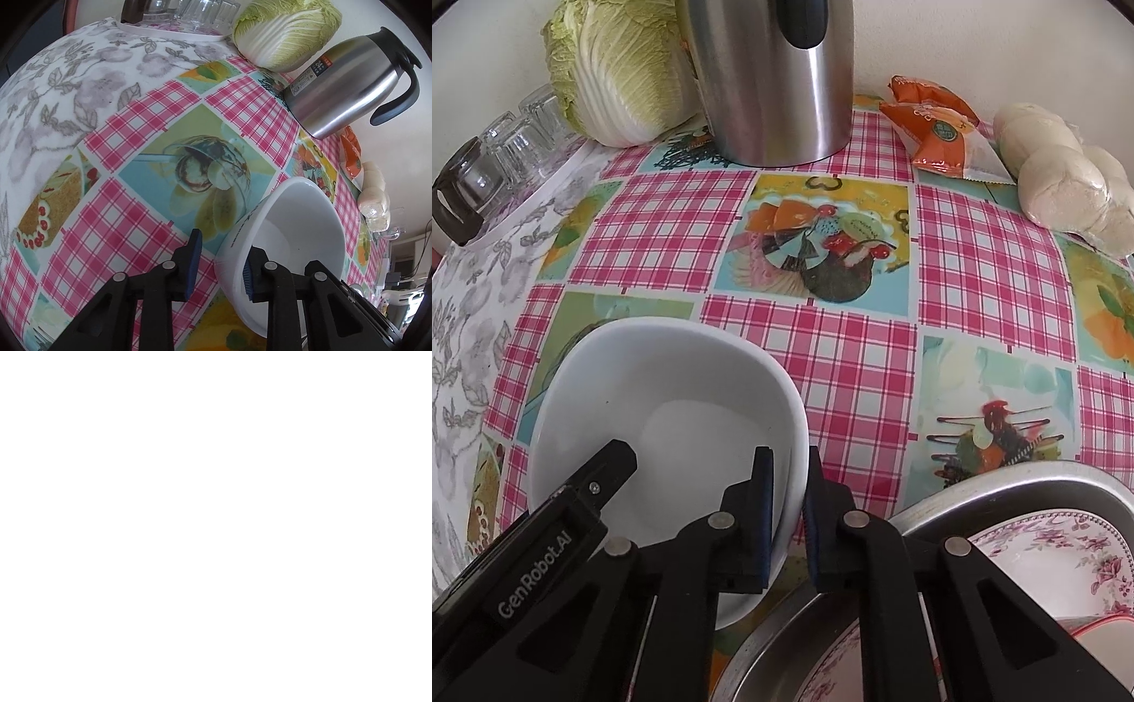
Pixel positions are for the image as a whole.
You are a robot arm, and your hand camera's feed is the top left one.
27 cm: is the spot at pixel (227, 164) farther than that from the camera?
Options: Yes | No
No
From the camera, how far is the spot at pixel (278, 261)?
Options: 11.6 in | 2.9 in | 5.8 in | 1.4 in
5.8 in
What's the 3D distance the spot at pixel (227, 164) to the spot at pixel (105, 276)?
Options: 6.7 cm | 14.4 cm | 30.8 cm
14.4 cm
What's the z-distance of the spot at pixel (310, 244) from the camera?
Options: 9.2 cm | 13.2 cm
13.2 cm
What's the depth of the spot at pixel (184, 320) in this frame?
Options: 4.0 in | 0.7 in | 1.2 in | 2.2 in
4.0 in
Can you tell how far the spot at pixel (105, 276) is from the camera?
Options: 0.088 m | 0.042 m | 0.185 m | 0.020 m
0.088 m
